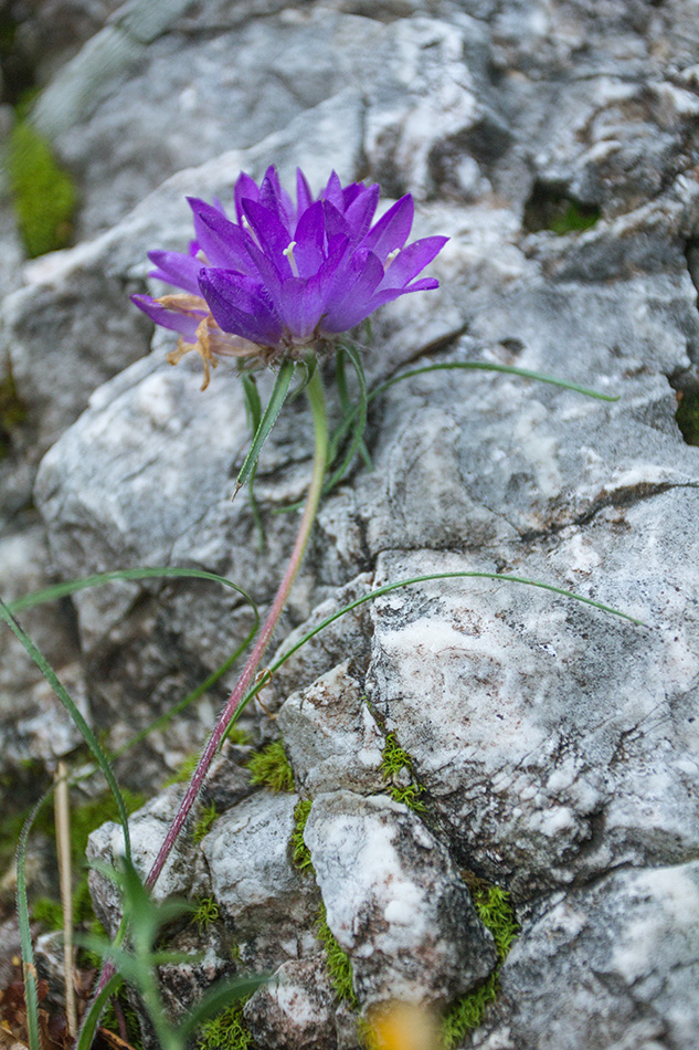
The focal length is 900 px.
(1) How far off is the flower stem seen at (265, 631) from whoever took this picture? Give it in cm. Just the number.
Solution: 14.8
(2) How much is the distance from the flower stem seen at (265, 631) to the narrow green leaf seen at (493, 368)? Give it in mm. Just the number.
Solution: 60
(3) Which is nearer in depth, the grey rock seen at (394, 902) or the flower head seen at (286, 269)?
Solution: grey rock
